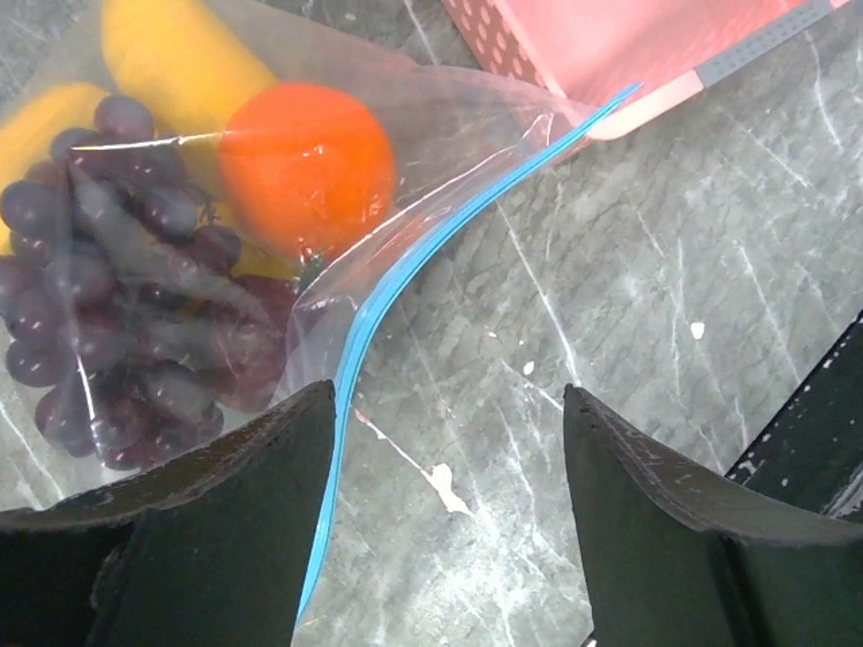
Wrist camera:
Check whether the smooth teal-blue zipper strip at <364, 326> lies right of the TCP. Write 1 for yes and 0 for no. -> 0
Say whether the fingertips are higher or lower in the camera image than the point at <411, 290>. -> lower
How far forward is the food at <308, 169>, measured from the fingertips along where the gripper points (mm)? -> 116 millimetres
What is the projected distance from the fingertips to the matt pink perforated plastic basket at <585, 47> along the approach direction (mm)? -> 267 millimetres
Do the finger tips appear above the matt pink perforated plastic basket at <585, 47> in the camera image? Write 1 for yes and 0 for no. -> 0
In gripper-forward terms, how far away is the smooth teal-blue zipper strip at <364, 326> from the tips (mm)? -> 29 millimetres
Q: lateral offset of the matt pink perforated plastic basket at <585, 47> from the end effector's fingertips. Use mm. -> right: 71 millimetres
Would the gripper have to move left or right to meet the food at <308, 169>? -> left
